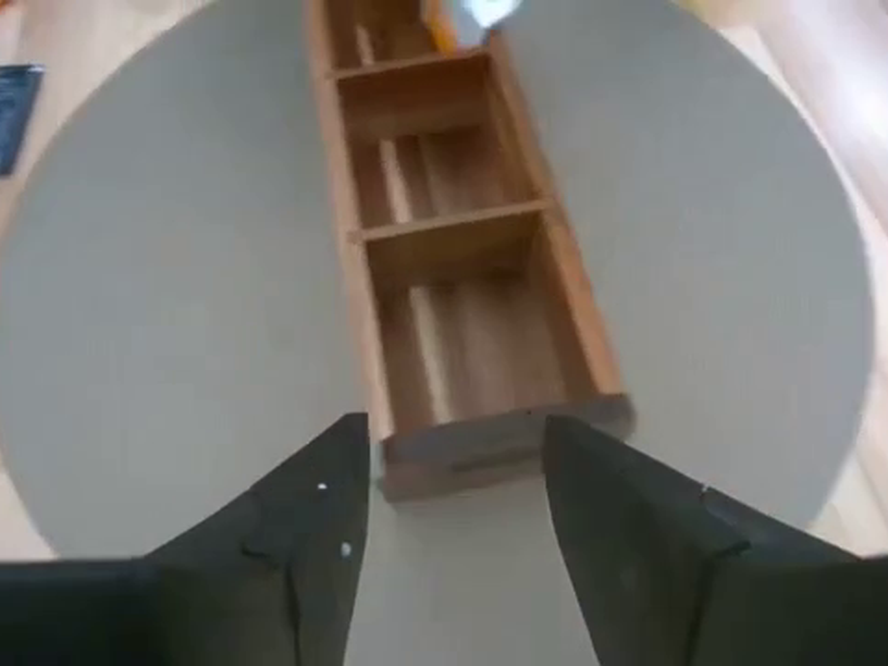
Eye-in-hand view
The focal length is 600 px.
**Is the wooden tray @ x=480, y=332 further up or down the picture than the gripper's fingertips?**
up

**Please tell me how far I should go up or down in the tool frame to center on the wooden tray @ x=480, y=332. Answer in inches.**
down 1.0

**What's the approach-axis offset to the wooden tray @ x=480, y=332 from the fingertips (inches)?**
4.9

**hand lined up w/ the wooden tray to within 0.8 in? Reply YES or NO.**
NO

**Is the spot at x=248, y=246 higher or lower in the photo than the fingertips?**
higher

